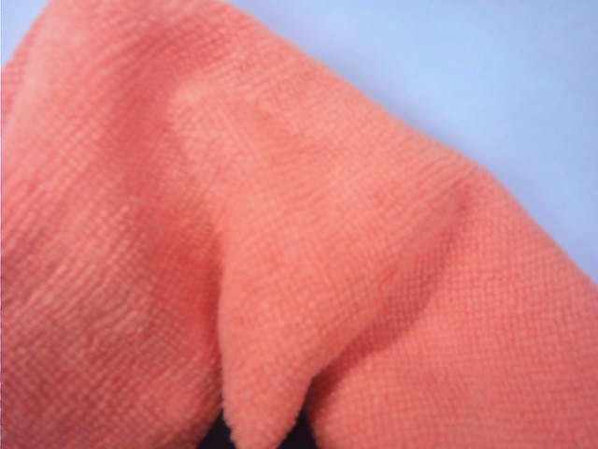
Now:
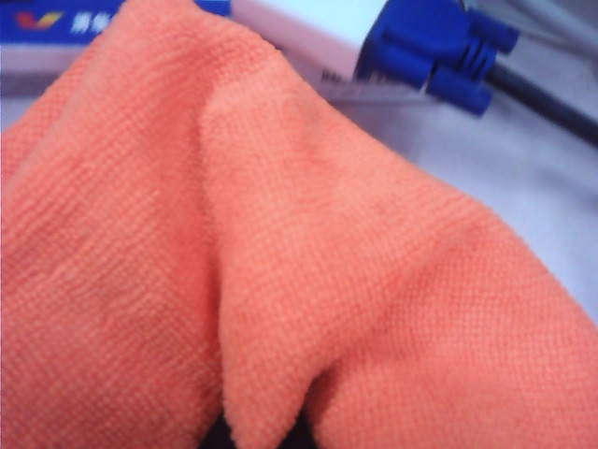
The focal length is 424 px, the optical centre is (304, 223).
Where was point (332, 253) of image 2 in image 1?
moved
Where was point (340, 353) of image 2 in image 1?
moved
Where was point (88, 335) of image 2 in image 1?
moved
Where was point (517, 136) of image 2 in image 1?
out of view
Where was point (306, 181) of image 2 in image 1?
moved
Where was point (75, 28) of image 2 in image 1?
out of view
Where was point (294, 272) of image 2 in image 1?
moved
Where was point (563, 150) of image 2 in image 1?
out of view
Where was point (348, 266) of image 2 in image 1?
moved
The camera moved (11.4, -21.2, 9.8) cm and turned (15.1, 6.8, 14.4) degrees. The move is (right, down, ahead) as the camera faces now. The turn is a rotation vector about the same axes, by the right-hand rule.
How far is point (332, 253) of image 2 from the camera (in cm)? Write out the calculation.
In image 1: it moved, so can't triangulate
Depth: about 9.1 cm
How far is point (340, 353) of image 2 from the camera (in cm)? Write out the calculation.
In image 1: it moved, so can't triangulate
Depth: about 9.1 cm
